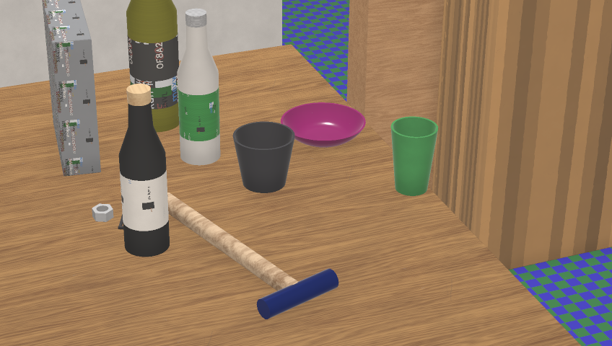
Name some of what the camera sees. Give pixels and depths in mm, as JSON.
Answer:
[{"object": "cup", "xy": [413, 153], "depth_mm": 1889}, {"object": "box", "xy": [72, 86], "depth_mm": 1905}]

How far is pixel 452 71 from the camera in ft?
10.253

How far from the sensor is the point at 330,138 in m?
2.076

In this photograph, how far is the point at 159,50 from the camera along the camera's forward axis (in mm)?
2031

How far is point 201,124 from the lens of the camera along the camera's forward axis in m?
1.971

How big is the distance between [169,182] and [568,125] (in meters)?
1.384

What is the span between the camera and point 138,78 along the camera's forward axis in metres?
2.058

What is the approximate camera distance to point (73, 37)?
1884mm

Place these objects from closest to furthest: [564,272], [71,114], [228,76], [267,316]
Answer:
[267,316], [71,114], [228,76], [564,272]

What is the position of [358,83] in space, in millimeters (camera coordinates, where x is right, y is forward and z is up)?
(123, 3169, 211)

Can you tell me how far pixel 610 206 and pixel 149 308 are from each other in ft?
6.003

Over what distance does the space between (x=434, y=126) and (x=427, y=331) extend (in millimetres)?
375

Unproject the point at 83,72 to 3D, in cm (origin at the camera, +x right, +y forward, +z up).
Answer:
(-31.3, 189.9, 14.1)

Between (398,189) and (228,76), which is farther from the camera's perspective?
(228,76)

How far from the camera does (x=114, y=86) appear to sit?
7.343ft

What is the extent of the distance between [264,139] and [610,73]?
1339 mm

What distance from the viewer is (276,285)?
1.698m

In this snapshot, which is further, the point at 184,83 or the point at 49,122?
the point at 49,122
